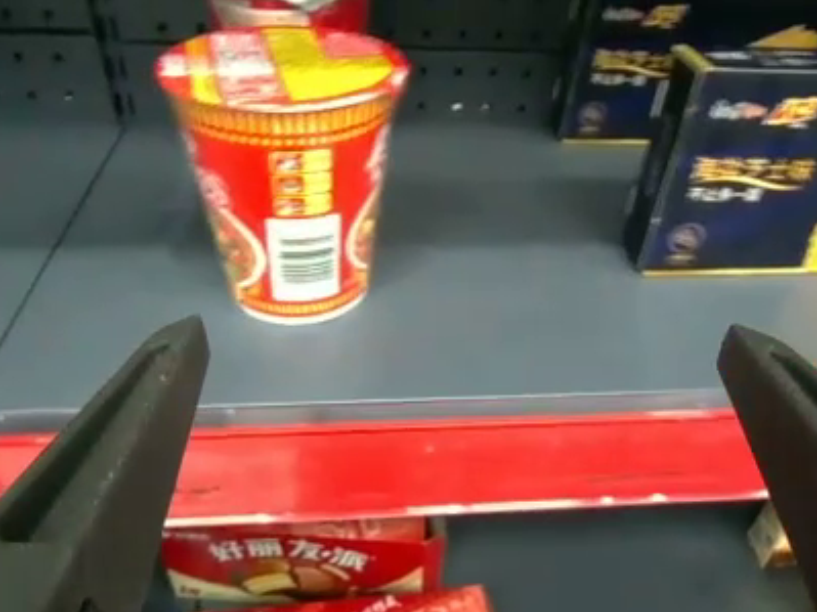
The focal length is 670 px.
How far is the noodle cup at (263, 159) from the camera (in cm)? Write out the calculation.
Actual span ≈ 7.8 cm
Endpoints: (186, 145), (381, 182)
Span in pixels = √((381 − 186)² + (182 − 145)²) = 198 px
Distance = focal length × actual span / span in pixels = 670 × 7.8 / 198 = 26.4 cm
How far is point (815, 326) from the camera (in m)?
0.32
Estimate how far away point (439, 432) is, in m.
0.27
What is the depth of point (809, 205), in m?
0.33
